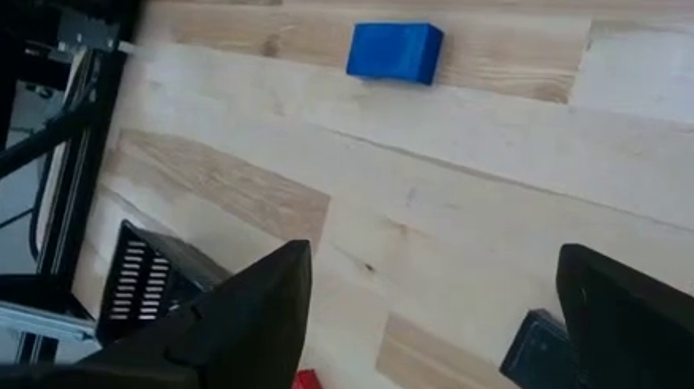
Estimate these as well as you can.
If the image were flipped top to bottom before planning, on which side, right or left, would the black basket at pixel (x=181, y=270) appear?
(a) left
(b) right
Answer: a
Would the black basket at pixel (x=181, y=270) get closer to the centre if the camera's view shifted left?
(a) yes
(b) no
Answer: a
